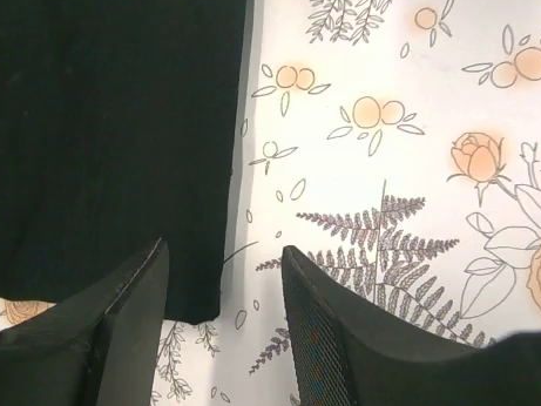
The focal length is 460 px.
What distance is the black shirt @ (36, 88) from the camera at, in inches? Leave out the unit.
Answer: 8.3
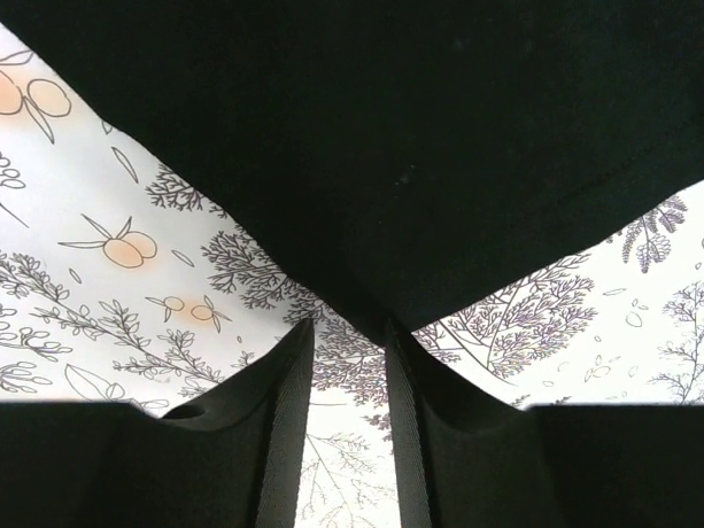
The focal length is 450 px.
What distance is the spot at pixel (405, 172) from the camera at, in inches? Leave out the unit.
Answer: 4.5
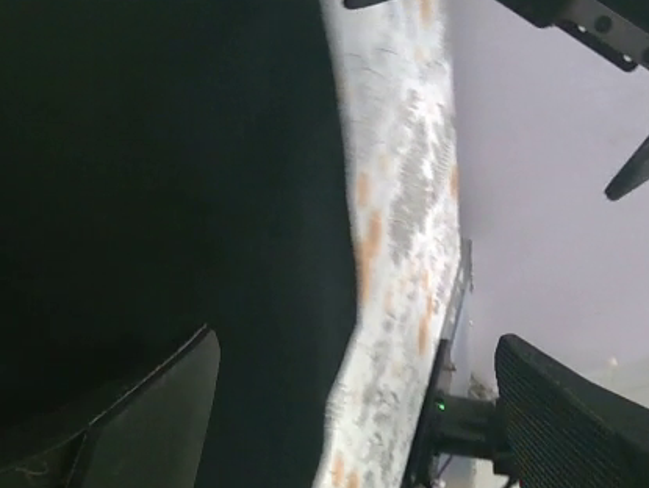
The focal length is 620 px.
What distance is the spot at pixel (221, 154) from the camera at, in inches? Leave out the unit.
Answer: 7.8
